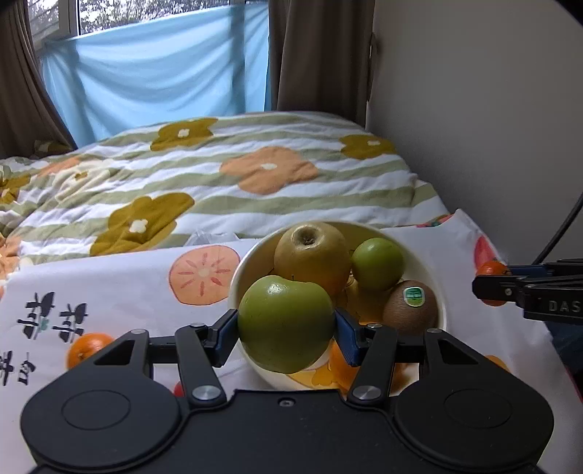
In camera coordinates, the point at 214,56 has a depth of 1120 millimetres.
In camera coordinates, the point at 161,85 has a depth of 1140 millimetres.
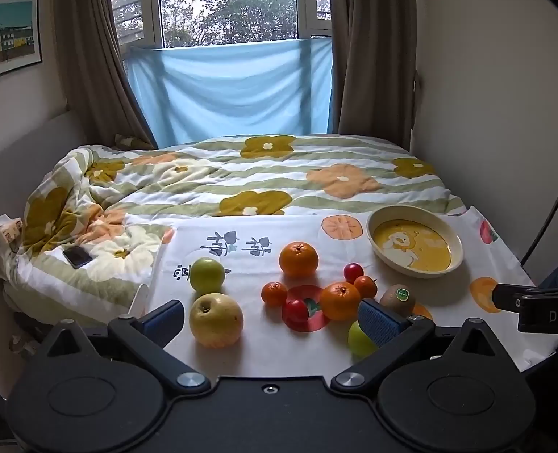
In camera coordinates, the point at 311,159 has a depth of 1226 millimetres.
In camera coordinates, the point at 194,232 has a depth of 531 millimetres.
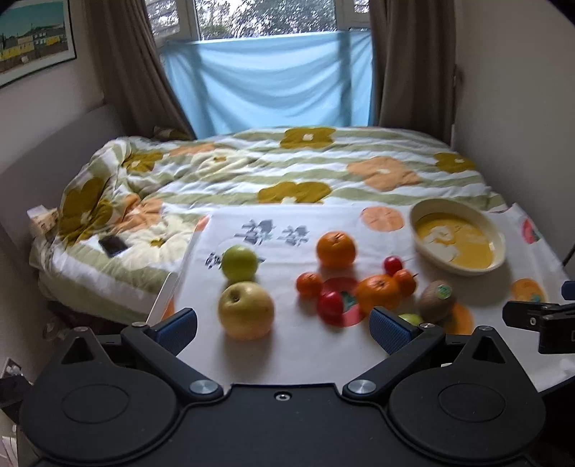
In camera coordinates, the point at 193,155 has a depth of 1187 millimetres.
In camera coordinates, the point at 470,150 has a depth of 1158 millimetres.
